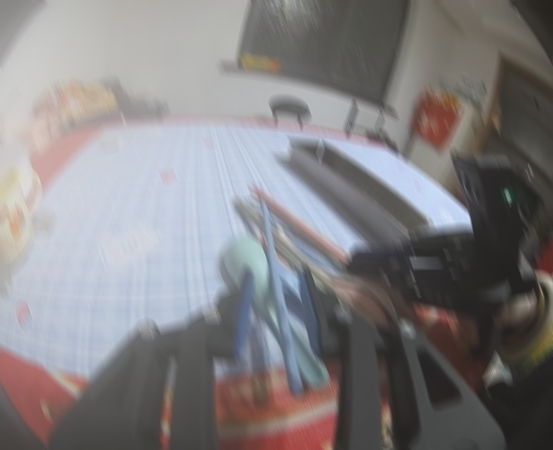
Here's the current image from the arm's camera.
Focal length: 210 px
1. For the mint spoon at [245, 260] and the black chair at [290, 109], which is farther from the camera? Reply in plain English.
When the mint spoon at [245, 260] and the black chair at [290, 109] are compared by camera distance, the farther is the black chair.
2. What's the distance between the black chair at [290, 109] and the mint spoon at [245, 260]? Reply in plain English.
The vector from the black chair at [290, 109] to the mint spoon at [245, 260] has a length of 1.213 meters.
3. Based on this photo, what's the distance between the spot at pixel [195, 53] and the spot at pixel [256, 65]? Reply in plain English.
The distance from the spot at pixel [195, 53] to the spot at pixel [256, 65] is 0.383 meters.
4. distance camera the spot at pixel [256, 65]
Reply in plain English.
The photo places the spot at pixel [256, 65] at a depth of 1.047 meters.
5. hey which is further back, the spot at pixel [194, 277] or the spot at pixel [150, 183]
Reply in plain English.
Comparing the spot at pixel [150, 183] and the spot at pixel [194, 277], the more distant object is the spot at pixel [150, 183].
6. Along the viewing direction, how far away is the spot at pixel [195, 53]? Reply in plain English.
The spot at pixel [195, 53] is at a depth of 0.884 meters.
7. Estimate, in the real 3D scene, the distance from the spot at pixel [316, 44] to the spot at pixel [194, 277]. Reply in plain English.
A straight line from the spot at pixel [316, 44] to the spot at pixel [194, 277] would be 1.704 meters long.
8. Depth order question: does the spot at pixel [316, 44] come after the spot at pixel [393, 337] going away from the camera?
Yes
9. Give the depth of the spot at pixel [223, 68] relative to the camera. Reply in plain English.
The photo places the spot at pixel [223, 68] at a depth of 1.012 meters.
